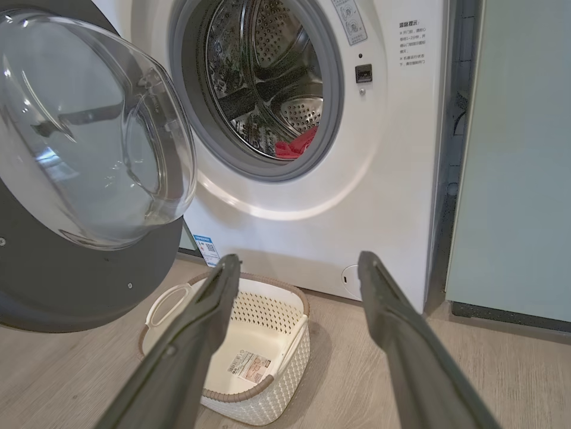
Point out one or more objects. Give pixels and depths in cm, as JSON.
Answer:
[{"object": "teal cabinet", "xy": [558, 149], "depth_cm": 32.1}, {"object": "washing machine", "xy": [392, 179], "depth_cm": 43.4}]

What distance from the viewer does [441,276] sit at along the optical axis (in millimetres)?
583

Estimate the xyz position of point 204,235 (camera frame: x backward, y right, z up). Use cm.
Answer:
(-77.8, -21.5, -5.6)

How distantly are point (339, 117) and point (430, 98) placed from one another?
0.437ft

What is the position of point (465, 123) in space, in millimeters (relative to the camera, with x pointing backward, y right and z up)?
(-364, 235, 119)

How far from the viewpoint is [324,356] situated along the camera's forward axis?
56.9 centimetres

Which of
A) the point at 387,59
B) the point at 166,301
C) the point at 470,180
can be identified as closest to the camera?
the point at 387,59

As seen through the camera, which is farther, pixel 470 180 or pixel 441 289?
pixel 441 289

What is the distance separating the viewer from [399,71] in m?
0.347

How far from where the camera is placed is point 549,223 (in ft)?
1.214

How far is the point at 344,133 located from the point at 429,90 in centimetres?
13.8

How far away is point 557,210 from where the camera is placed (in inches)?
14.05

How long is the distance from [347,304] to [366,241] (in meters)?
0.209

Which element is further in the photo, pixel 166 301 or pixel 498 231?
pixel 166 301

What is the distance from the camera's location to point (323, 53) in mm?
393

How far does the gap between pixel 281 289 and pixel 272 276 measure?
179 mm

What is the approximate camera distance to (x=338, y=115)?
17.30 inches

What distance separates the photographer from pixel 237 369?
1.896ft
